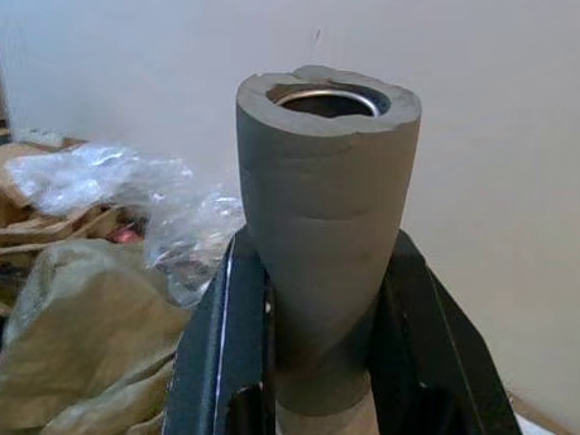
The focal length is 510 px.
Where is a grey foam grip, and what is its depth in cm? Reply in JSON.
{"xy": [325, 180], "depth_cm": 6.5}
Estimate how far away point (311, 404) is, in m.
0.087
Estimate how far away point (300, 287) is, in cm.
7.4
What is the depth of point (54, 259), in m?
0.867
